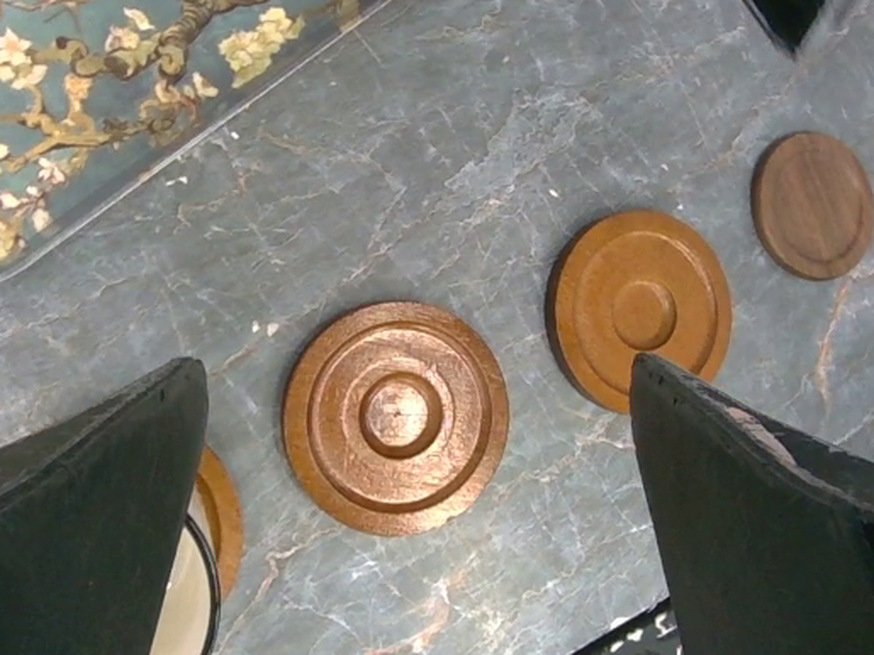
Which direction, right or left, takes the gripper farther from the orange-brown coaster @ (394, 404)?
A) left
B) right
B
Is the dark brown coaster @ (815, 212) to the right of the orange-brown coaster @ (394, 404) or to the left of it, in the image?
A) left
B) right
B
